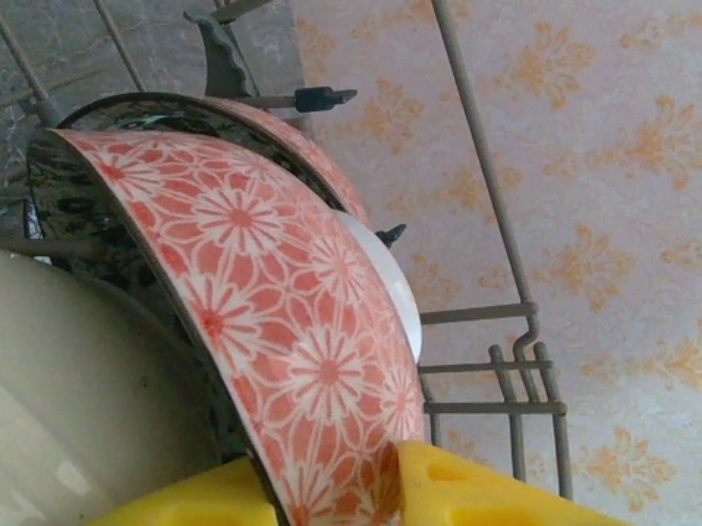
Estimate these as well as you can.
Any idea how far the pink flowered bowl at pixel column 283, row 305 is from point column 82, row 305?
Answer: Approximately 39 millimeters
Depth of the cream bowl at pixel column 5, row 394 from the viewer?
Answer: Approximately 75 millimeters
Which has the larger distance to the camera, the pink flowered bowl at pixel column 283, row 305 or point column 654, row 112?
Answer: Point column 654, row 112
